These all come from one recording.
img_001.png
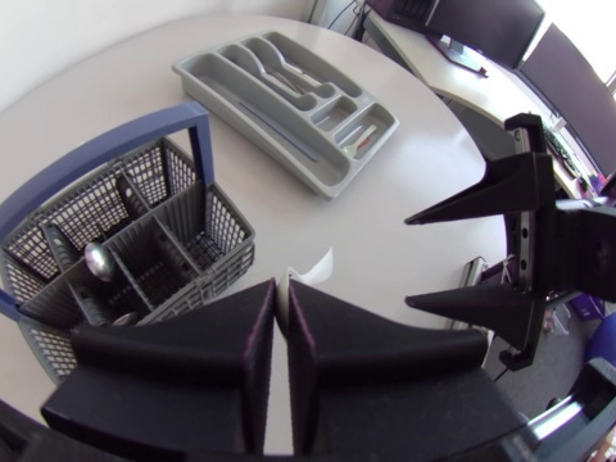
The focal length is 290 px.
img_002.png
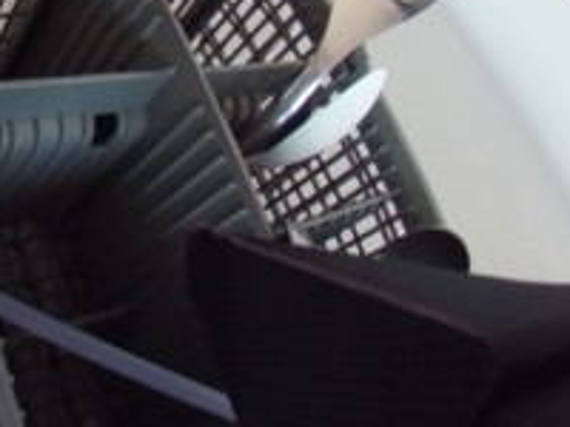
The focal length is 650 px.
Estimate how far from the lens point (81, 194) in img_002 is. 199 mm
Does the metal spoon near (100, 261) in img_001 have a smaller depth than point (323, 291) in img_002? no
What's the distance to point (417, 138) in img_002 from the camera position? 458 mm
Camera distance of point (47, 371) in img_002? 194 mm
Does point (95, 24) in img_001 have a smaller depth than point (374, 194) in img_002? no
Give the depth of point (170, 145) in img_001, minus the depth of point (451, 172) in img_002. -210 mm
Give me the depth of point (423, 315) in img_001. 399 mm
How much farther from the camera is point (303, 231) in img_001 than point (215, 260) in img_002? 292 mm
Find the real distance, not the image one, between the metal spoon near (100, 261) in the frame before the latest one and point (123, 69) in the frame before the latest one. 486 mm
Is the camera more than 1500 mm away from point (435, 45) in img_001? no
